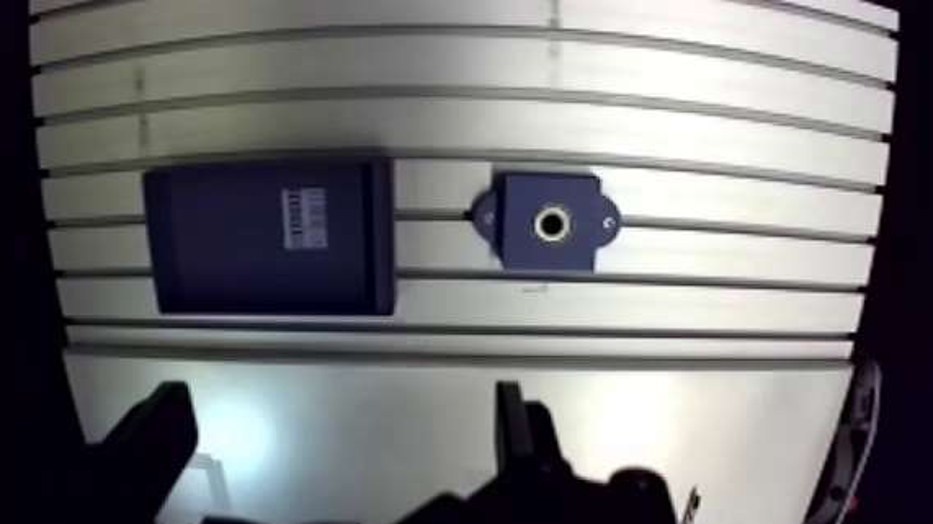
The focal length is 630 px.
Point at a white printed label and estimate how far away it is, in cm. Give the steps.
Position in the image: (301, 201)
Opposite edges: (303, 188), (305, 248)
Size in the image = √((305 - 303)² + (248 - 188)²) = 60 px
Actual size ≈ 5.0 cm
Distance = focal length · actual size / size in the image = 630 · 5.0 / 60 = 52.5 cm
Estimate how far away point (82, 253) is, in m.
0.516
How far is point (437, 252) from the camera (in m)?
0.515
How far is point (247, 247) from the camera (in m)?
0.507
